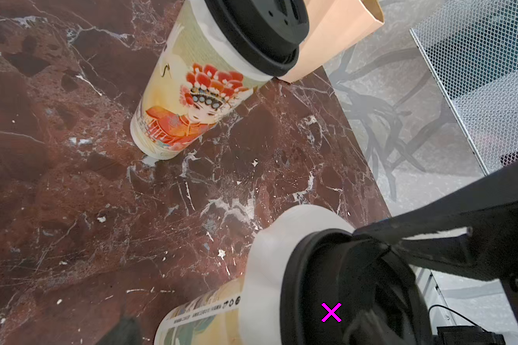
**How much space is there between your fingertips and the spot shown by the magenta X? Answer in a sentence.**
The straight-line distance between the gripper tips and the spot shown by the magenta X is 31 mm.

